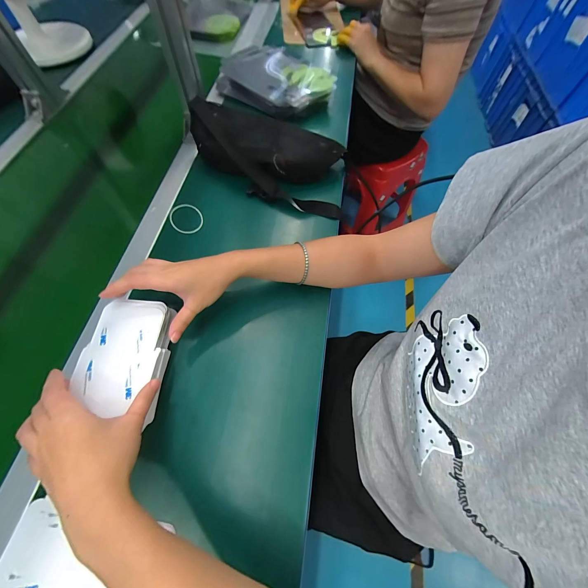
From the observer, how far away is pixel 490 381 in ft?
0.677

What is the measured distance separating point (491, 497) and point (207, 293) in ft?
1.036

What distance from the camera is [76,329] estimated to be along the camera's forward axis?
765 millimetres

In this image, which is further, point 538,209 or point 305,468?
point 305,468

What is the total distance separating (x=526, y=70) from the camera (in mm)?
1326

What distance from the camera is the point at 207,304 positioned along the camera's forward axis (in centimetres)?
33.4

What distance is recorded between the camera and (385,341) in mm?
483

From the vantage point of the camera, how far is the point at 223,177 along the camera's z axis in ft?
1.633

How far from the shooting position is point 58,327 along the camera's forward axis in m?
0.737

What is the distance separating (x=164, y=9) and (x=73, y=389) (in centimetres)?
51.3

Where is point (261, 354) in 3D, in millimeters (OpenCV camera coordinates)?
(-46, 85, 376)

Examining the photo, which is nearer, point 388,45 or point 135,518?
point 135,518

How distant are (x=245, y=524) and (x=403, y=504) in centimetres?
21.3

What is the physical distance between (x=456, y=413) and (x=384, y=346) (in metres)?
0.247

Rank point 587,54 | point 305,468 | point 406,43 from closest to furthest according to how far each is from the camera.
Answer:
point 305,468
point 406,43
point 587,54

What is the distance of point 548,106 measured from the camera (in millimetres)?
1184

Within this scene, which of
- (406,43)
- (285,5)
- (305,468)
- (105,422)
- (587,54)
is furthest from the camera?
(587,54)

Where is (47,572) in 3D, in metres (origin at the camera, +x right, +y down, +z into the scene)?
(-0.240, 0.271, 0.261)

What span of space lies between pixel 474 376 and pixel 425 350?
0.058m

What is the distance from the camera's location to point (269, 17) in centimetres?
77.3

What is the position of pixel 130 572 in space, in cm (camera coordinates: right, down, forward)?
(-11.6, 19.8, 19.0)

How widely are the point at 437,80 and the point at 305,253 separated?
1.977 feet

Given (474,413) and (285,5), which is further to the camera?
(285,5)
